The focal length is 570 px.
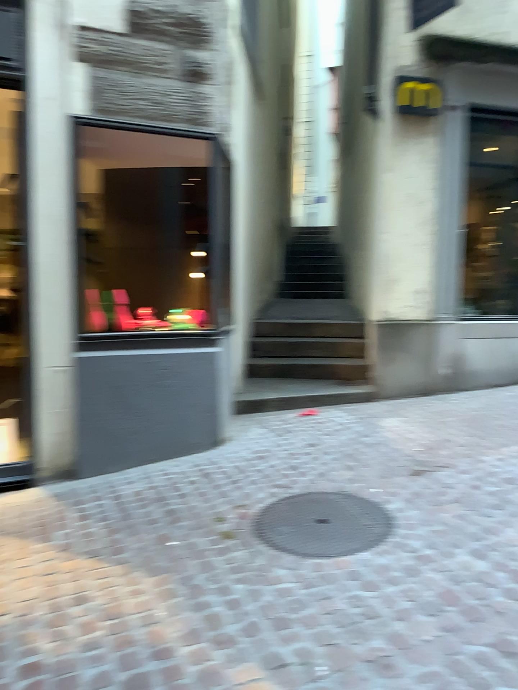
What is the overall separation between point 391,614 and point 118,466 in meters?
2.32

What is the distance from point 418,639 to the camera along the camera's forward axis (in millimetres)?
2016

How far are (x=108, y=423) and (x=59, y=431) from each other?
316 mm

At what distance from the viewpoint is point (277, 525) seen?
2.91 meters

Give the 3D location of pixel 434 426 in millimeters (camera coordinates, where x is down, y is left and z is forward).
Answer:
(669, -1334, 4344)

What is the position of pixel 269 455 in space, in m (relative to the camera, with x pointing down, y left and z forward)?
(0.81, -0.08, 3.93)

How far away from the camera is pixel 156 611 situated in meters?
2.26

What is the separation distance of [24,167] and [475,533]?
334 centimetres

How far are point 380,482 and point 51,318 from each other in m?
2.33

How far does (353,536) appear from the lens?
2.77 meters

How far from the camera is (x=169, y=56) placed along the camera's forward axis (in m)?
3.98

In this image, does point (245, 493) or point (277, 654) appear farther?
point (245, 493)

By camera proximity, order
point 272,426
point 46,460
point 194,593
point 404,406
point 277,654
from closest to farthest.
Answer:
1. point 277,654
2. point 194,593
3. point 46,460
4. point 272,426
5. point 404,406

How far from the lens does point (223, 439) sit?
4.38 m

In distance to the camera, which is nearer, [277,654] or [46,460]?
[277,654]

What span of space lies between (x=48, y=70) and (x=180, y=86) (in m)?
0.88

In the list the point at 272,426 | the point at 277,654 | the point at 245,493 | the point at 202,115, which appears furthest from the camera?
the point at 272,426

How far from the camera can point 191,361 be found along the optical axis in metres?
4.17

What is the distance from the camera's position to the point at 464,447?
3.84m

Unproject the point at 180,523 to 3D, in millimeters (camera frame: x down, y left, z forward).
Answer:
(972, 404, 3008)

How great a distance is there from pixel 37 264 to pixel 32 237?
0.17 m

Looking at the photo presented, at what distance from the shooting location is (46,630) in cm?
219
